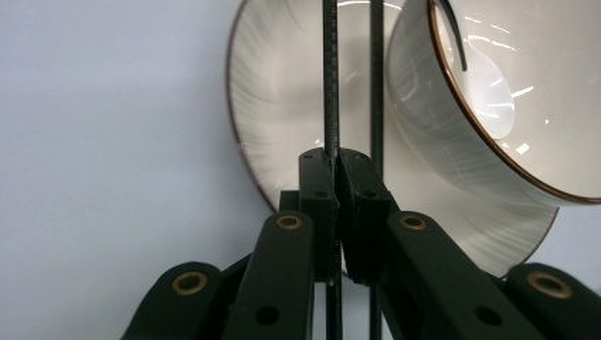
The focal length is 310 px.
**Checking: how far is the spot at (454,150) from my camera right now? Round it.**
11 cm

**How far away does the spot at (462,237) sit from the point where this was shot? Round it.**
15 cm

**Based on this photo, what's the distance between the spot at (192,165) and the spot at (462,237)? Round it.**
14 cm

**Can you tell how far the spot at (491,85) is from the camera? Round it.**
17 cm

**the depth at the spot at (160,122)? Round it.**
14 cm

**Can you tell how far the spot at (155,167) is from the camera? Round it.**
14 cm

**What is the distance between the camera and the spot at (285,325)? Round it.**
5 cm

